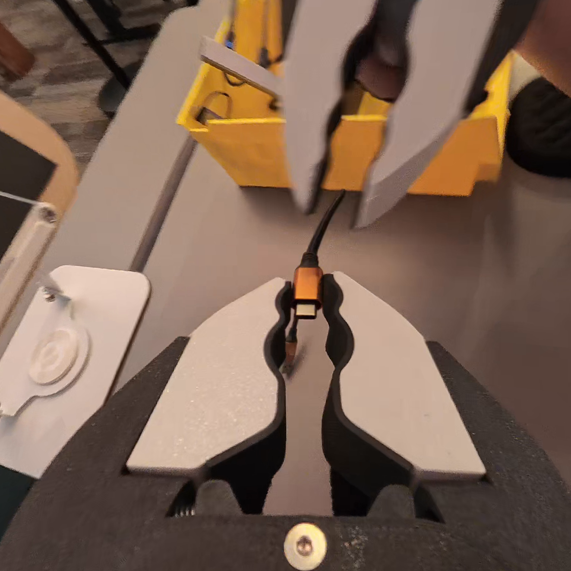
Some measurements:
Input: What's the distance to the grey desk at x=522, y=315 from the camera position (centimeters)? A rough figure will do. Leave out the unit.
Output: 27
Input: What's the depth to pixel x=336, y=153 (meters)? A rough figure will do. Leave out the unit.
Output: 0.33
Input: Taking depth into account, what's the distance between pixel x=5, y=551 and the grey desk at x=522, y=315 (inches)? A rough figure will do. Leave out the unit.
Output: 13
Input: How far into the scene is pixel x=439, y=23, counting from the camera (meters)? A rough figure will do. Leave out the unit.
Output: 0.12
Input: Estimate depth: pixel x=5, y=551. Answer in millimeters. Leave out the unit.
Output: 53
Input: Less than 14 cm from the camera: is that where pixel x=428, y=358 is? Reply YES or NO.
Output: YES
